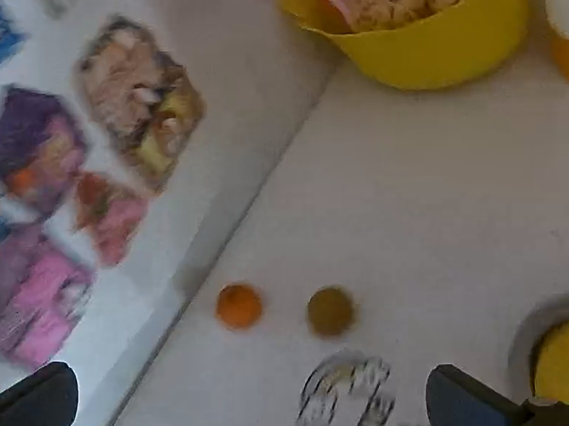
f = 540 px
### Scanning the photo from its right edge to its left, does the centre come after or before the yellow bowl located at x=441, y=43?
After

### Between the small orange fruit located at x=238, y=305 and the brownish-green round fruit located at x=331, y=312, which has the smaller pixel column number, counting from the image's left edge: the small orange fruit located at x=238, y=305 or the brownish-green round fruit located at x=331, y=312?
The small orange fruit

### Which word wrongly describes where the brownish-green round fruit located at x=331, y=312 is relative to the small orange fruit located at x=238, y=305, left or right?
Left

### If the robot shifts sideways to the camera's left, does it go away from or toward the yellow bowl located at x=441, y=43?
Away from

